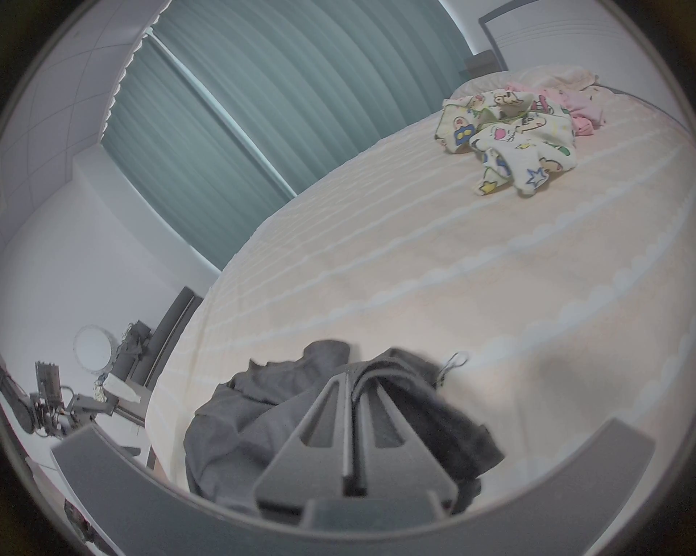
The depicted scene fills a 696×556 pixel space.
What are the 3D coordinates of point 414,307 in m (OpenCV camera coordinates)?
(0.058, 0.025, 0.157)

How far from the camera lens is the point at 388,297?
180 mm

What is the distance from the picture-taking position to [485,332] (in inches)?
4.26

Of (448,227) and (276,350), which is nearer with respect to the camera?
(448,227)

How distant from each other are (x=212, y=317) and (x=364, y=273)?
0.570m

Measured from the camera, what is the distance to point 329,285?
0.830 feet

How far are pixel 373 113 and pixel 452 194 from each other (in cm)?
136.2

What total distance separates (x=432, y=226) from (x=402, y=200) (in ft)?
0.354

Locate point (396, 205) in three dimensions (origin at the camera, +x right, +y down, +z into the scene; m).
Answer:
(0.081, -0.121, 0.294)

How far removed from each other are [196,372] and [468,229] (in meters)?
0.574

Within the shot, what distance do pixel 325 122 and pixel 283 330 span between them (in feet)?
4.945

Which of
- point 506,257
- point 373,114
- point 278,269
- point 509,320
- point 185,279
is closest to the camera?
point 509,320

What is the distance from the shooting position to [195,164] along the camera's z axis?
51.28 inches

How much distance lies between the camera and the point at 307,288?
282mm

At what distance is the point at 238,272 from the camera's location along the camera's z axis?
0.698m

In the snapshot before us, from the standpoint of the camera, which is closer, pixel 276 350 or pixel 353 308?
pixel 353 308

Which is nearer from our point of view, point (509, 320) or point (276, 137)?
point (509, 320)

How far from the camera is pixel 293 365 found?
0.508ft

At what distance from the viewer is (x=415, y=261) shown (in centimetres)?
18.9

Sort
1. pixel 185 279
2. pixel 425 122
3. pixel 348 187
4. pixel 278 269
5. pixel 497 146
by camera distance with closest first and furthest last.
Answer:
pixel 497 146, pixel 278 269, pixel 348 187, pixel 425 122, pixel 185 279

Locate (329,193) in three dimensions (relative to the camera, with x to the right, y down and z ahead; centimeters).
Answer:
(-6.5, -30.9, 64.6)

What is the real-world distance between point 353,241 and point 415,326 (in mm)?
185

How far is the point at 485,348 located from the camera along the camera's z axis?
0.334ft
